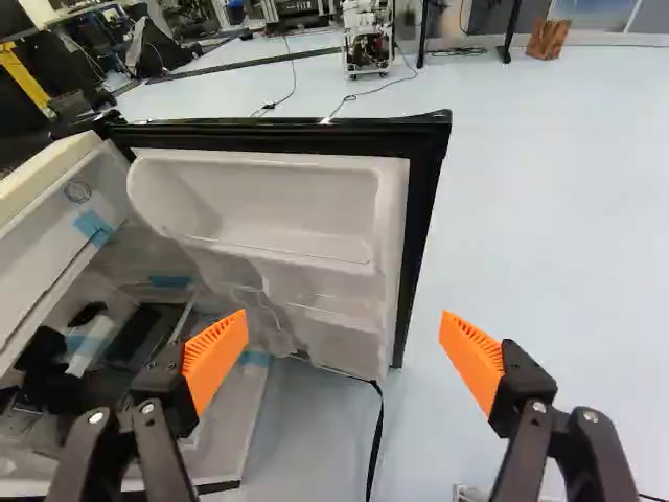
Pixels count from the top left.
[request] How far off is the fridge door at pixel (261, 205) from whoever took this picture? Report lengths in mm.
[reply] 387 mm
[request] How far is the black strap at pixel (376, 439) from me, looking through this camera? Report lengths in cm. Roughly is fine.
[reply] 73 cm
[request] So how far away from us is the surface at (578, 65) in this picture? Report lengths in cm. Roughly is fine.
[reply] 239 cm
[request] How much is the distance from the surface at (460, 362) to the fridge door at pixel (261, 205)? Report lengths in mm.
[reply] 342 mm
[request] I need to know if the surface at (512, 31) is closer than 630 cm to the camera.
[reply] yes
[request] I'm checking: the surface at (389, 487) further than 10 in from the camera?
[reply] yes
